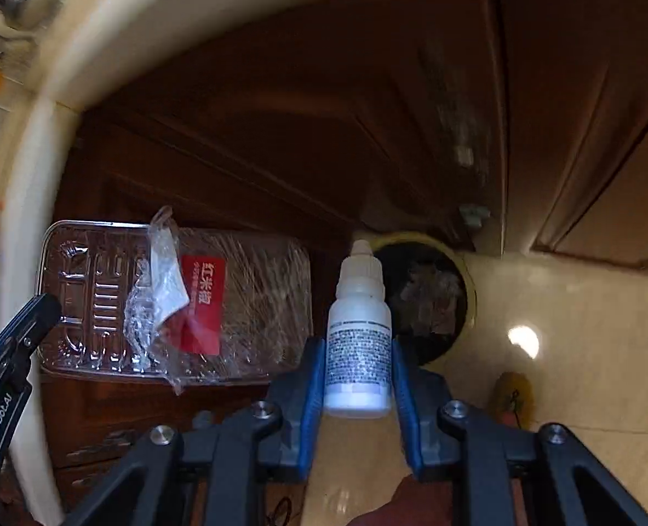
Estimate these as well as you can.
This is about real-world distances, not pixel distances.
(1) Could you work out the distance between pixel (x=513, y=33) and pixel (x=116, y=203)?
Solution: roughly 37.7 centimeters
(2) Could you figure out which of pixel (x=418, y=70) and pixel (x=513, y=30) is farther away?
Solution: Pixel (x=418, y=70) is further away.
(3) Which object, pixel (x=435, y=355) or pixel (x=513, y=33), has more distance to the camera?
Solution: Pixel (x=435, y=355) is further away.
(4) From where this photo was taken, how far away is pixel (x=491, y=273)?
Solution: The camera is 67.6 centimeters from pixel (x=491, y=273).
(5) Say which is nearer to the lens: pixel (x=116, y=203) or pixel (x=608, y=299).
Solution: Pixel (x=116, y=203), I think.
